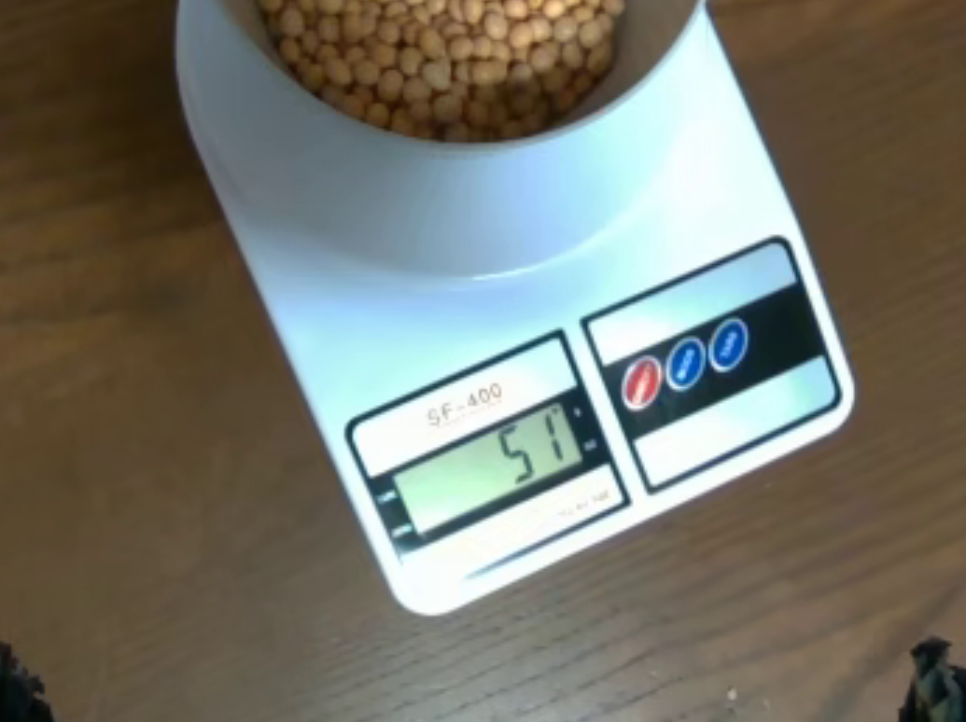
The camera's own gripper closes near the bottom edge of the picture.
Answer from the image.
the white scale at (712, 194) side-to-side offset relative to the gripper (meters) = right: 0.069
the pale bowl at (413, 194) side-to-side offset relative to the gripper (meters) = left: 0.015
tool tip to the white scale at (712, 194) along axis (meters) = 0.194
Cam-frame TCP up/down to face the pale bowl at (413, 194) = up
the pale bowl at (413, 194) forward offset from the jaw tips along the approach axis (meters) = 0.146
